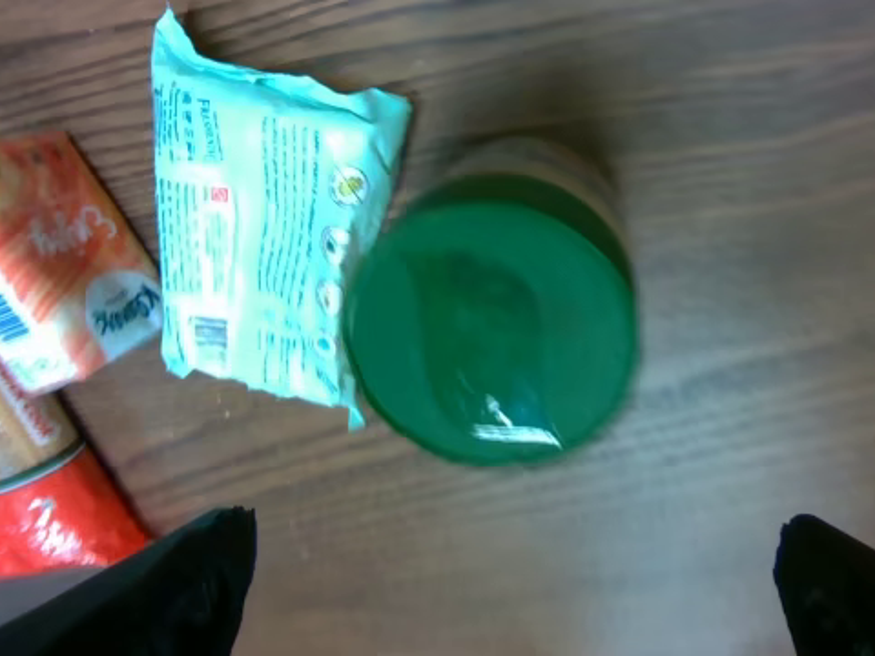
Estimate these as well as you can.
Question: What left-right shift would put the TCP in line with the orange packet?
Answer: left by 0.147m

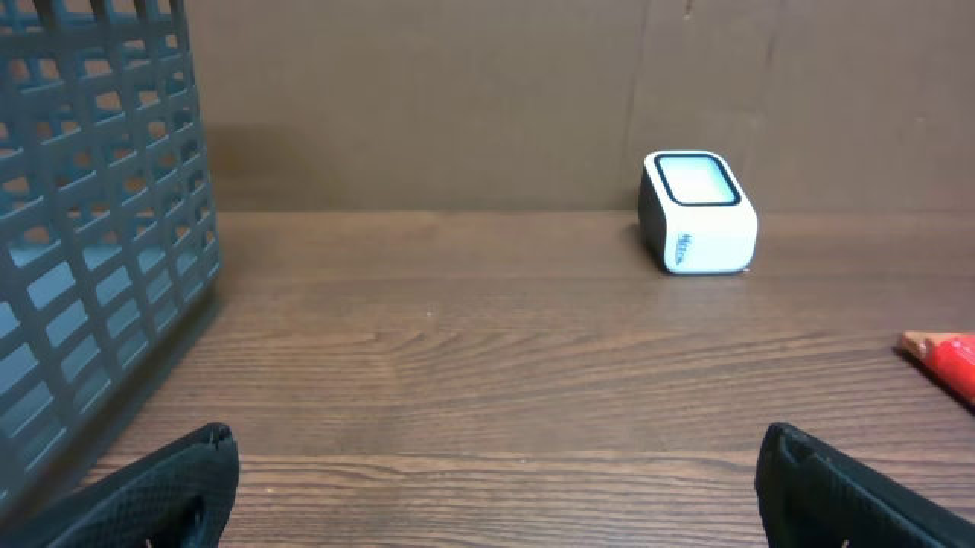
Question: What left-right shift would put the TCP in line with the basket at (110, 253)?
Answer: left by 0.215m

